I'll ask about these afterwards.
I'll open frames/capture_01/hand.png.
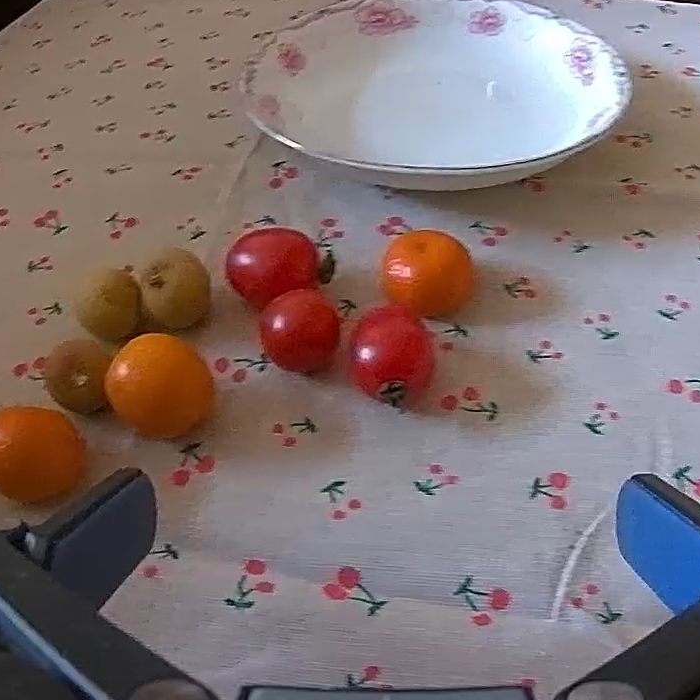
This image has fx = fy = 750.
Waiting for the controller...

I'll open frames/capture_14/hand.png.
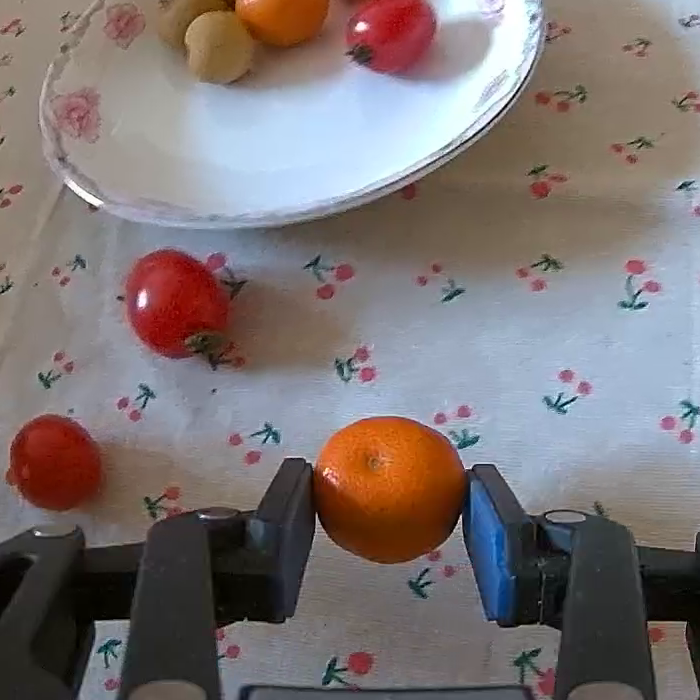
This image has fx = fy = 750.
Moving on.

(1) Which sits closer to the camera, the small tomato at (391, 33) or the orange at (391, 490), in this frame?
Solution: orange
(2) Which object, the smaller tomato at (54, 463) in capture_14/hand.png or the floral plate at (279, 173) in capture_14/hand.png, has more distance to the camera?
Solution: floral plate
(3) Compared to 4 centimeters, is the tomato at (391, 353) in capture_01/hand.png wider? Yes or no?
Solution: no
